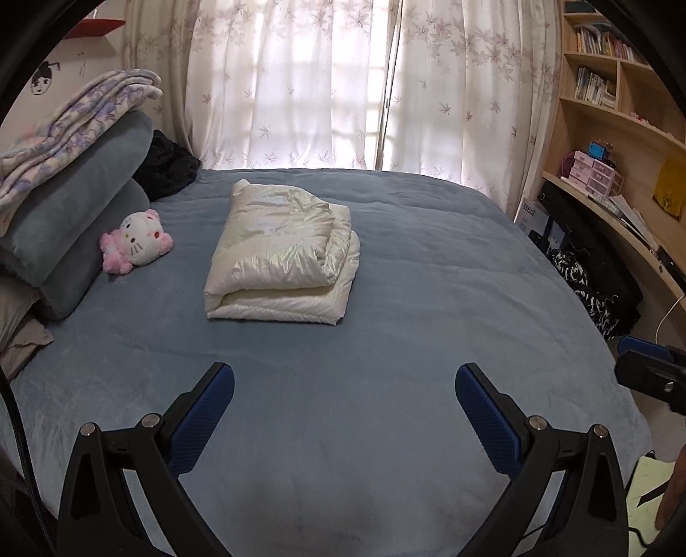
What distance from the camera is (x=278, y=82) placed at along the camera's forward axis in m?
1.043

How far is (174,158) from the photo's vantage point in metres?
1.078

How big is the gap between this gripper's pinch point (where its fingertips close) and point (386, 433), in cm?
30.0

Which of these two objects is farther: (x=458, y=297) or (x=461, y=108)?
(x=461, y=108)

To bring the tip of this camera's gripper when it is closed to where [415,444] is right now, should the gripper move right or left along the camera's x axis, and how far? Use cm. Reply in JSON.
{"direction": "right", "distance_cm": 11.1}

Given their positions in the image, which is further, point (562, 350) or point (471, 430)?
point (562, 350)

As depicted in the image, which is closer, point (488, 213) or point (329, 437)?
point (329, 437)

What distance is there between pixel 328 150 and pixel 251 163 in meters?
0.451

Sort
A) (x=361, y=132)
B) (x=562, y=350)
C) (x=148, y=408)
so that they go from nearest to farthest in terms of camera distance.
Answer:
(x=148, y=408)
(x=562, y=350)
(x=361, y=132)

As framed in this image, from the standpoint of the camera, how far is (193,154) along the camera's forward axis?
124.4cm

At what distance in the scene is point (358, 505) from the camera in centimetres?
27.2

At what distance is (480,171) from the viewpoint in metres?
1.254

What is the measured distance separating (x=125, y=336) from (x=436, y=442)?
0.646 m

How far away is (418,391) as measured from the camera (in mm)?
417

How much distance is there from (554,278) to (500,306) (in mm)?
363

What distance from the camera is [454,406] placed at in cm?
39.2

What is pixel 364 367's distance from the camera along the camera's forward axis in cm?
45.0

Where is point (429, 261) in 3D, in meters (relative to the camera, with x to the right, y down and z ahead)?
(0.239, -0.083, 0.696)

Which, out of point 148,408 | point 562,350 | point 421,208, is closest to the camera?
point 148,408

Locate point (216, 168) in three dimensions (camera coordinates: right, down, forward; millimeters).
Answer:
(-737, -725, 1309)

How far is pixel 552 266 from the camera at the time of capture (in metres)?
0.748

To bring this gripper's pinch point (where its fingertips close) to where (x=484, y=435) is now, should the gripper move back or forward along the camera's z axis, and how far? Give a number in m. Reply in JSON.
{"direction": "back", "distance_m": 0.050}

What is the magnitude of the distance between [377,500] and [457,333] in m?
0.363

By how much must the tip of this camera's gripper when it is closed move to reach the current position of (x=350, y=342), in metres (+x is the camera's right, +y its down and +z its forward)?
(0.015, 0.059, 0.359)

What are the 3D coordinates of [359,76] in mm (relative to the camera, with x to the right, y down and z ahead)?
(87, -1120, 1040)

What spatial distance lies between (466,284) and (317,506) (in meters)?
0.592

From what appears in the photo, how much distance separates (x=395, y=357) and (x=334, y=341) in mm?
118
